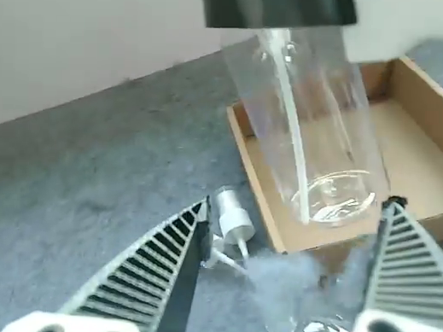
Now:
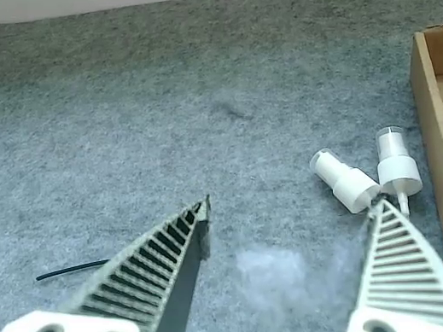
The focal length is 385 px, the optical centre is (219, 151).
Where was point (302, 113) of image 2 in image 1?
[157, 191]
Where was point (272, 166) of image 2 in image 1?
hidden
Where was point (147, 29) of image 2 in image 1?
[6, 147]
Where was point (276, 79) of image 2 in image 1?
[132, 167]
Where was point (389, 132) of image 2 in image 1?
[224, 191]
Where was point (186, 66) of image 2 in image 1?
[48, 173]
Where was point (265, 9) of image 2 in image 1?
[114, 107]
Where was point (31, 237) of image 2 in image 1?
out of view
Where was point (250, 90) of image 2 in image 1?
[110, 182]
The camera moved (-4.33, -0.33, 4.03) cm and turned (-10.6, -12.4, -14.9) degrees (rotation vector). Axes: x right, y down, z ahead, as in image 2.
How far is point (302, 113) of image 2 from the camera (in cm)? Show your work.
Match in image 1: (157, 191)
Lens distortion: small
Corrected for the turn = (157, 191) rotated by (10.6, 12.4, 14.9) degrees = (241, 114)
Parallax in x = 241 − 302 = -61 px
Pixels from centre = 241 − 219 = 22 px
Depth = (focal length × move right − pixels from centre × move ahead) / parallax = (385 × (-4.33) − 22 × 4.03) / (-61) = (-1667.05 − 88.66) / (-61) = -1755.71 / (-61) = 28.8 cm
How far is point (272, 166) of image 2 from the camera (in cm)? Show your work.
Match in image 1: hidden, so can't triangulate
Depth ≈ 26.7 cm
